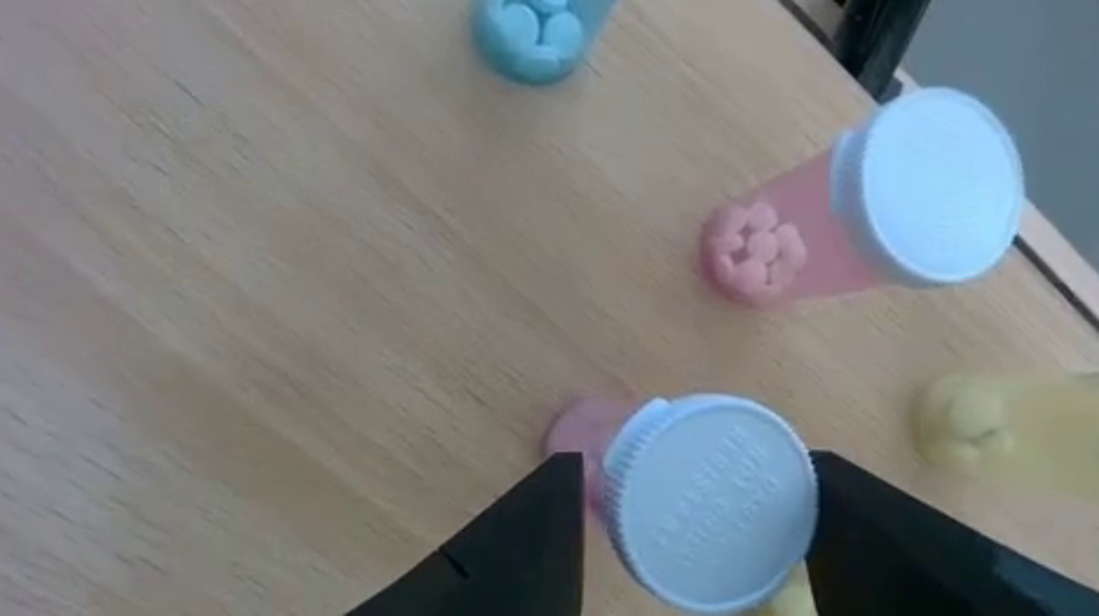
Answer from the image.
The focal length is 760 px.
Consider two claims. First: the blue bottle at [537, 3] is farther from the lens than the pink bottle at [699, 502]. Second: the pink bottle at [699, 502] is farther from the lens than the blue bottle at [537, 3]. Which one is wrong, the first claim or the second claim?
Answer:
the second claim
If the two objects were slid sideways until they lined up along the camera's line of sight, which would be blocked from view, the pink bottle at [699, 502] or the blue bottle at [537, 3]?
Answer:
the blue bottle
